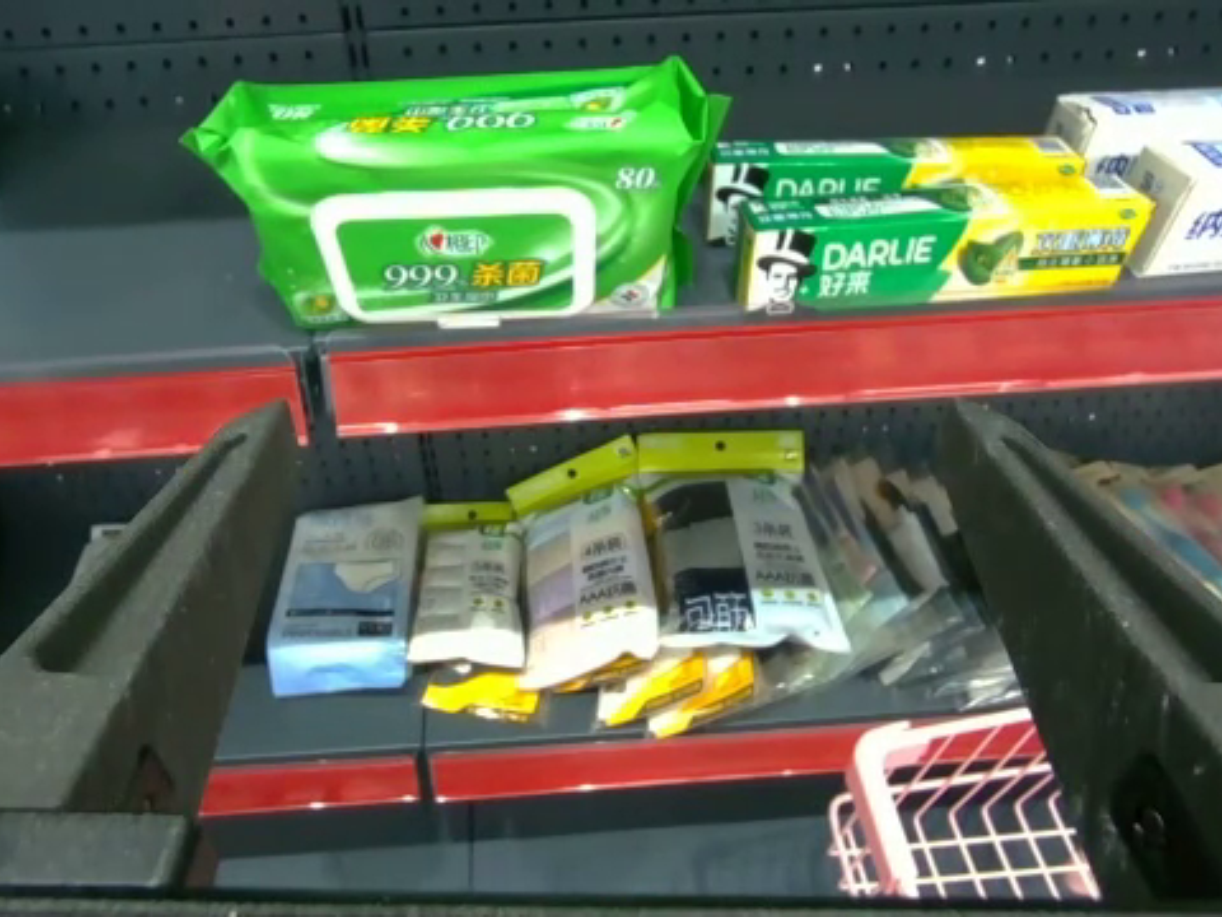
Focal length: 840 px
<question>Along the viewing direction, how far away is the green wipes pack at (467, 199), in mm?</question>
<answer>The green wipes pack at (467, 199) sits about 332 millimeters away.</answer>
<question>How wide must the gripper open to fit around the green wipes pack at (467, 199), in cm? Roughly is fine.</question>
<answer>Looks like 10 centimeters.</answer>
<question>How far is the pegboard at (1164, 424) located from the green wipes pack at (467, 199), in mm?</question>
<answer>Straight line: 872 millimeters.</answer>
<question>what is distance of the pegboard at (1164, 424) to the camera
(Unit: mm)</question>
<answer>It's 878 millimeters away.</answer>
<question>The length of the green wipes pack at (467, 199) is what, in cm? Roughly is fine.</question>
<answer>Estimated 18 centimeters.</answer>
